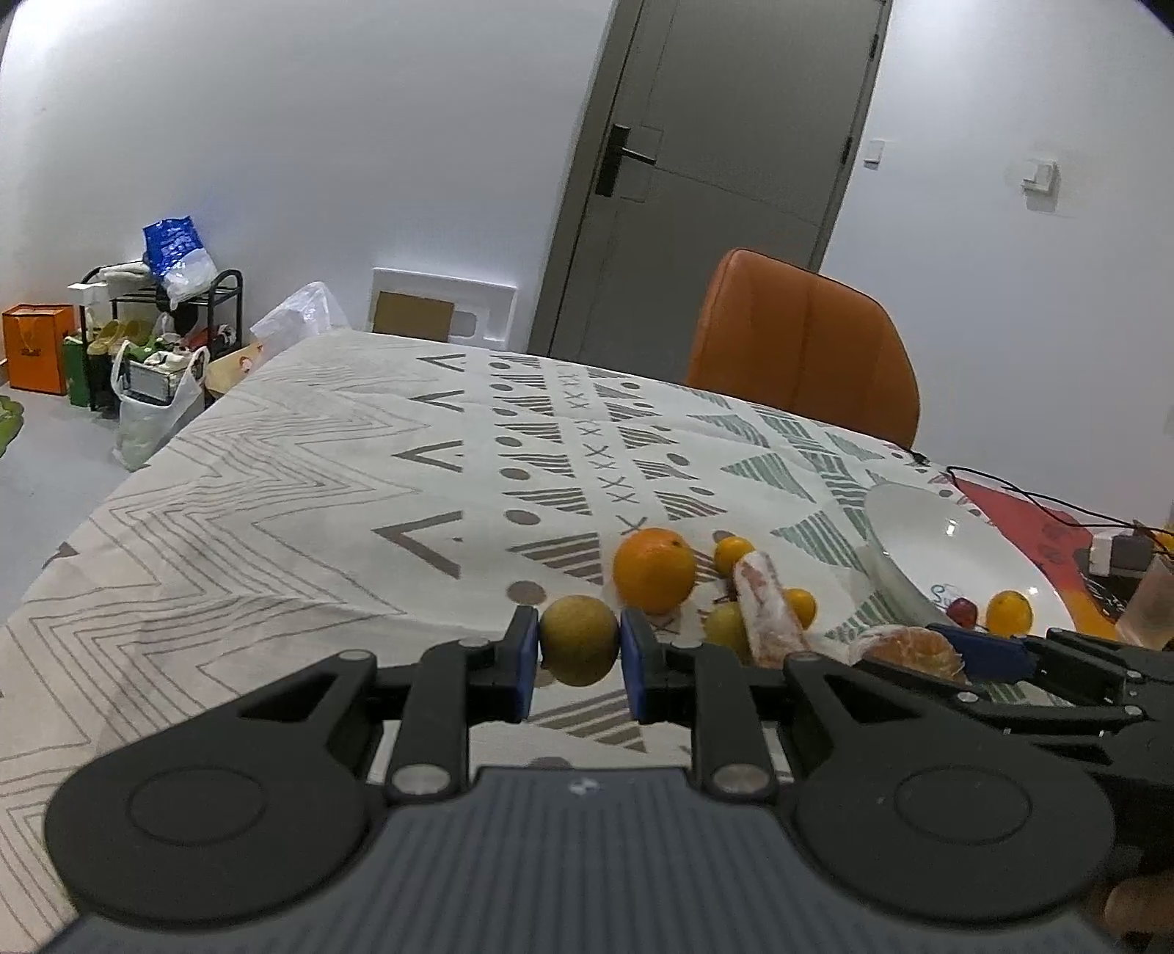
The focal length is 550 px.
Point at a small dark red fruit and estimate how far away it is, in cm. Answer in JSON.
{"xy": [960, 604], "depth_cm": 28.7}
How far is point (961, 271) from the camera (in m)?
1.026
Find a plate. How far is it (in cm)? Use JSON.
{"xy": [935, 555], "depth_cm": 36.9}
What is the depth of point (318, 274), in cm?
150.6
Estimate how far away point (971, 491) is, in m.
0.581
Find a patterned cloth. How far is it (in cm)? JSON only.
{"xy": [381, 492], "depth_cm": 28.1}
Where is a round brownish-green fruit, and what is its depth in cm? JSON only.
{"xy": [577, 627], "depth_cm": 13.6}
